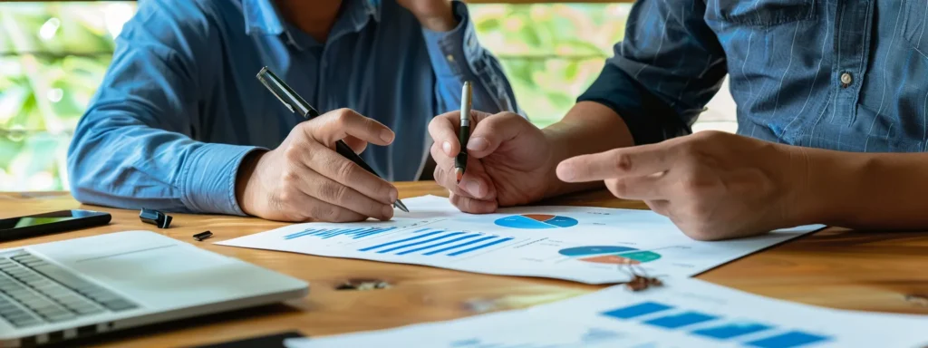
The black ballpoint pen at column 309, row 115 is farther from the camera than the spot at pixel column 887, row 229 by 14.8 cm.
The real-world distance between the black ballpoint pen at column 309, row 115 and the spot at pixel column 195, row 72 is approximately 27.1 cm.
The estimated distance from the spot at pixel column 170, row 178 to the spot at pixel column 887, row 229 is 52.8 cm.
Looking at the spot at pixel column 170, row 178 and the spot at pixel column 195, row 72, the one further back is the spot at pixel column 195, row 72.
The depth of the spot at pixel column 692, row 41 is 114.5 cm.
